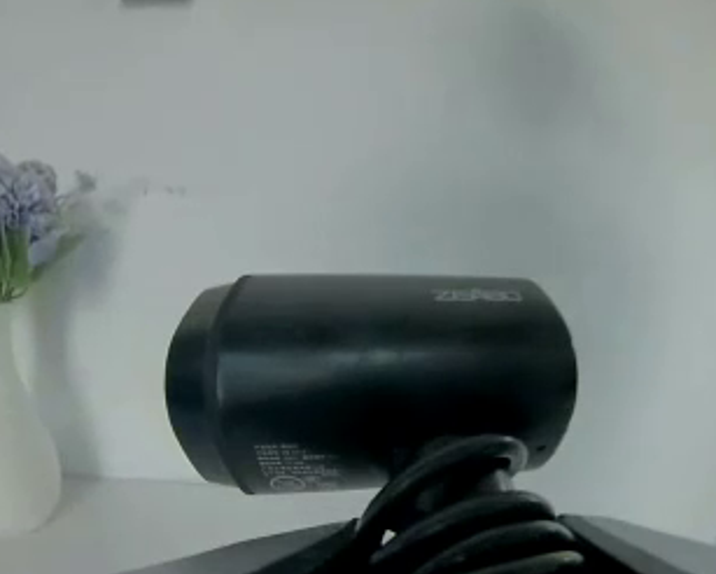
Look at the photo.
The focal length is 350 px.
Which of these is closer to the viewer: the spot at (637, 274) or the spot at (232, 519)? -> The spot at (232, 519).
Please tell me the depth of the spot at (278, 218) as seen from the camera. Report lengths in millimeters. -> About 403 mm.
I want to know how far the spot at (472, 29) is from the camera. Report lengths in millimeters. -> About 434 mm.
Who's closer to the camera, the spot at (448, 87) or the spot at (693, 339)? -> The spot at (448, 87).
How much distance separates the camera from the spot at (239, 73), in millimeters? -> About 395 mm.
